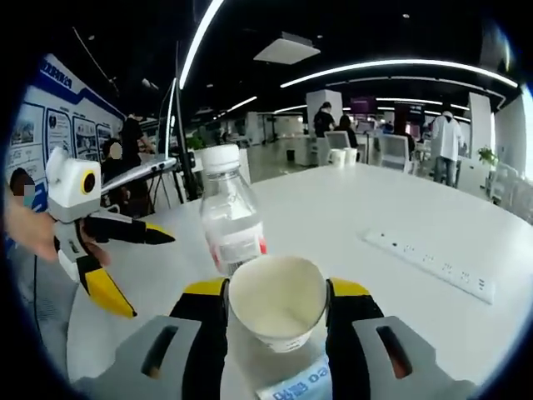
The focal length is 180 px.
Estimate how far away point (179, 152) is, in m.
0.558
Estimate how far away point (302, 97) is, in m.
4.935
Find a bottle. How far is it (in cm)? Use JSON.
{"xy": [231, 222], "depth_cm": 13.6}
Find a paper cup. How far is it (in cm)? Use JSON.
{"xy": [278, 293], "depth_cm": 10.1}
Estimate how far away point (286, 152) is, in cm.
482.3
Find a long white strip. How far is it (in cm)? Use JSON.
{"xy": [296, 81], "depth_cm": 408.7}
